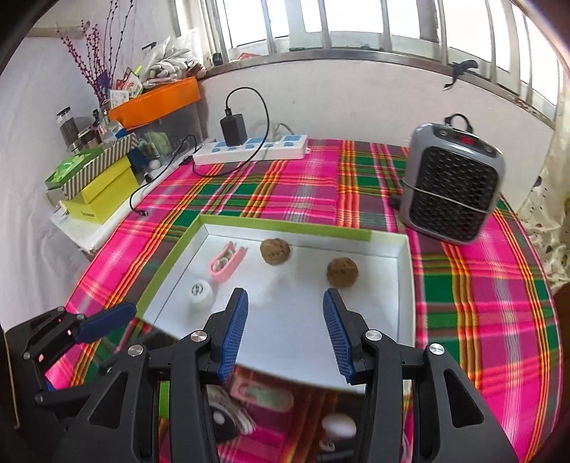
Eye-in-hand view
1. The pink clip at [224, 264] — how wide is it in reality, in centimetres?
Around 2.4 centimetres across.
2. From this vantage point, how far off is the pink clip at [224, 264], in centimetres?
Its depth is about 23.2 centimetres.
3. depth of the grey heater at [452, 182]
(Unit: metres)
Maybe 0.168 metres.
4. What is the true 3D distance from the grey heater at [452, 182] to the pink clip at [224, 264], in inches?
Somewhere around 10.1 inches.
